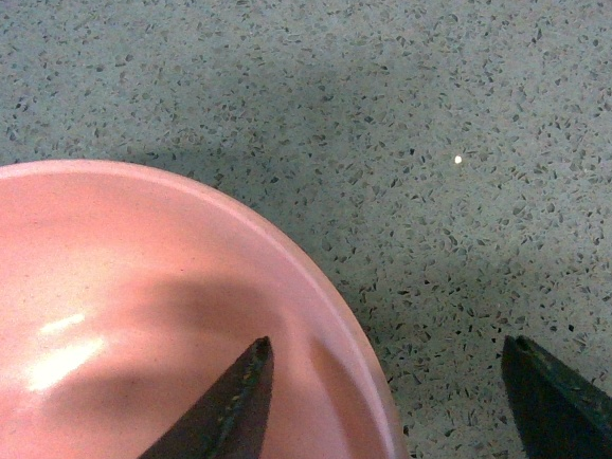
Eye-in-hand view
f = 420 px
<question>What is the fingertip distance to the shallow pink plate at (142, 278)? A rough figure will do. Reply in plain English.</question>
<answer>Straight-line range from the fingertips to the shallow pink plate at (142, 278): 3 in.</answer>
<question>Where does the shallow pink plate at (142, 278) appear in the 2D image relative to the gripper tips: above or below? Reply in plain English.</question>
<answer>The shallow pink plate at (142, 278) appears above the gripper tips in the 2D image.</answer>
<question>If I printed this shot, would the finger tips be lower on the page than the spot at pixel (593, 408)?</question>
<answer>No.</answer>
